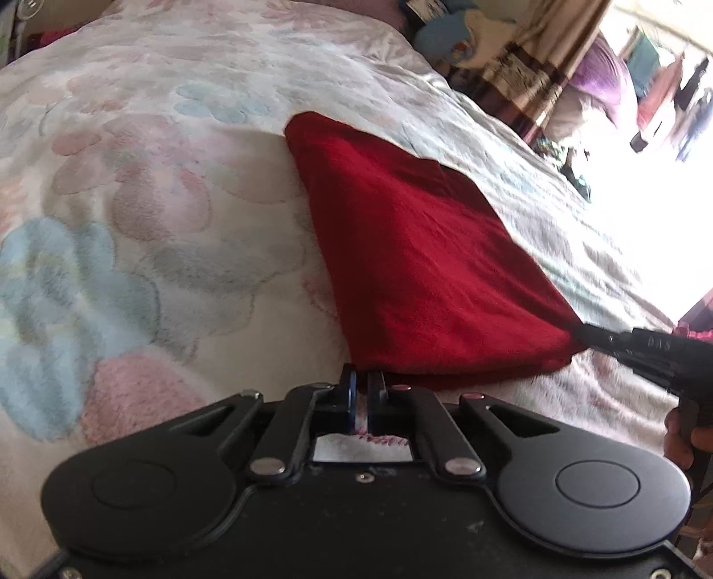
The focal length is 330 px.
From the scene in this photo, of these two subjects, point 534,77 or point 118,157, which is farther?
point 534,77

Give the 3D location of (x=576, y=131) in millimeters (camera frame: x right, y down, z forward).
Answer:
(1147, -869, 1396)

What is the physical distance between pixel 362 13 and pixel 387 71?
76.2 cm

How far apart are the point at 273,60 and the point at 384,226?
689 millimetres

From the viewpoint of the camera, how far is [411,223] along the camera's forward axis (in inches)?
9.71

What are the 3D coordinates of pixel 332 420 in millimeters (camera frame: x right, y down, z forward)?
(-11, 40, 97)

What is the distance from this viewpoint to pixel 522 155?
2.857 ft

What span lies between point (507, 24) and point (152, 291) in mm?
2143

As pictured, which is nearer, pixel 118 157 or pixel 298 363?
pixel 298 363

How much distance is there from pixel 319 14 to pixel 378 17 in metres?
0.440

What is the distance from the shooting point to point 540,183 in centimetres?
71.3

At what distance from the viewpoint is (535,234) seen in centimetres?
47.1

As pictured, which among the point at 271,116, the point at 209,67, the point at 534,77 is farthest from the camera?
the point at 534,77

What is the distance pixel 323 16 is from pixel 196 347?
5.285 ft

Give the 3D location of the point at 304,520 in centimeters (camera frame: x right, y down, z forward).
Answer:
(-1.1, 3.9, 4.6)

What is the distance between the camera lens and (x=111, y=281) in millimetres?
155

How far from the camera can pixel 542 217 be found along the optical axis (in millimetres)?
534

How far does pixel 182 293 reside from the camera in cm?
17.5

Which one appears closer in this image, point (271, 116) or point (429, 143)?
point (271, 116)

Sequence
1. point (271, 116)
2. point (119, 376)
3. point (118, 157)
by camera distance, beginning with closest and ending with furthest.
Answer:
point (119, 376), point (118, 157), point (271, 116)

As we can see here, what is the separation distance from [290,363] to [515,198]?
526 mm

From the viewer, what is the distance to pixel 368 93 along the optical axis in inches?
26.77

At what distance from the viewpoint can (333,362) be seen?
18.9 centimetres
